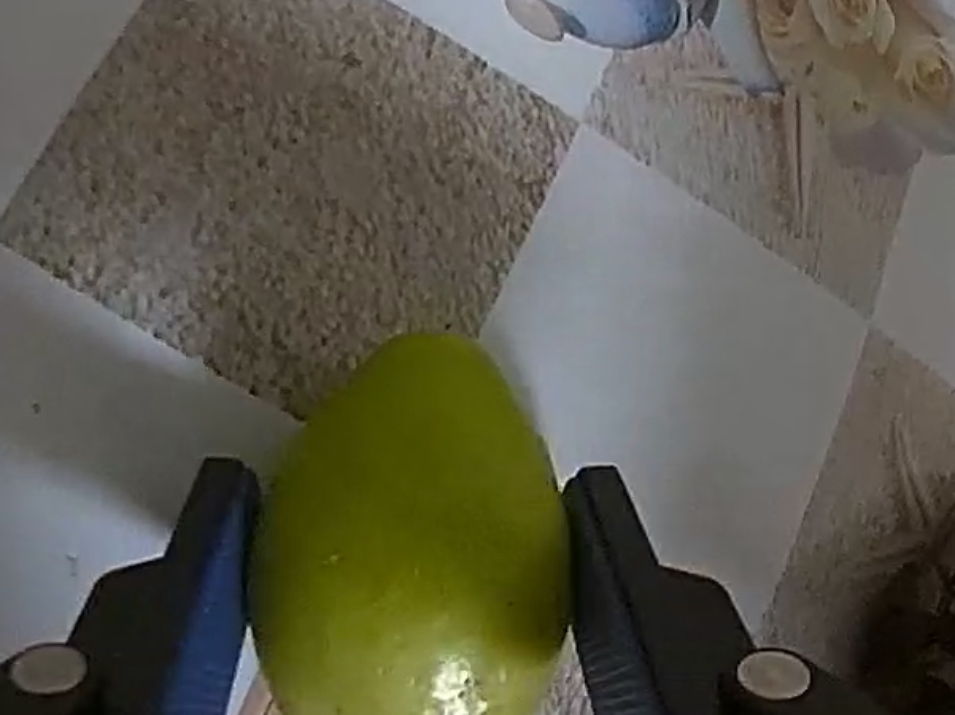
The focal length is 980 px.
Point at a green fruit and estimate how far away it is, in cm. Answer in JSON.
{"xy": [410, 569], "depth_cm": 9.8}
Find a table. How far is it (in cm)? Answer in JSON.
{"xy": [97, 2], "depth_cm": 13.3}
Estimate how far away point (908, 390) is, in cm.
16.0
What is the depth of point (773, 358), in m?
0.15
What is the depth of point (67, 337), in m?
0.12
